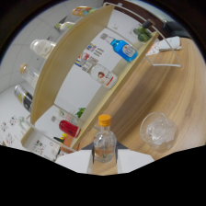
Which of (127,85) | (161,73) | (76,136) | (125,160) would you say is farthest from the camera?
(127,85)

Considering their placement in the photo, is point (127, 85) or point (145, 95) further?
point (127, 85)

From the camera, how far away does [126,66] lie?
0.588 ft

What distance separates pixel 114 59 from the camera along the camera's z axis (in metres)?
1.778

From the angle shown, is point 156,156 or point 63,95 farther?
point 63,95

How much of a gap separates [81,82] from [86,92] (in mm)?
298

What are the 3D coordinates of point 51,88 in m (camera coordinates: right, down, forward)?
(-0.182, -0.053, 0.241)

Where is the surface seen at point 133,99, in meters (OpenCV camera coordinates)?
(0.148, -0.023, 0.367)

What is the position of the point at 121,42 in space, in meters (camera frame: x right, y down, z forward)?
(0.043, -0.140, 0.141)

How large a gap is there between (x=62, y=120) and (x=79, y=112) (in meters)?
1.250

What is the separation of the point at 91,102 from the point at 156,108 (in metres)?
0.247

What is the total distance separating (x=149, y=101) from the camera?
0.264m

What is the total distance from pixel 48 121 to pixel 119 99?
1199 mm

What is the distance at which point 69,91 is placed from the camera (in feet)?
6.457

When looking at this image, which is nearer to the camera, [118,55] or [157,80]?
[157,80]

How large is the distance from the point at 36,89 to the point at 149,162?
0.247m

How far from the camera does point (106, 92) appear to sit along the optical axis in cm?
20.1

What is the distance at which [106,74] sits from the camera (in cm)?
16.8

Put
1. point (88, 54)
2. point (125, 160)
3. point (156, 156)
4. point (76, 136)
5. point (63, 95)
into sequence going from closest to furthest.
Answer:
point (125, 160) → point (156, 156) → point (76, 136) → point (88, 54) → point (63, 95)

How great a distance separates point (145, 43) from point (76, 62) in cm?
196.2

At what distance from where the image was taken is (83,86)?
1.965 metres

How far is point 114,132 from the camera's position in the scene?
352 mm

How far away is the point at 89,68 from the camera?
0.562 feet
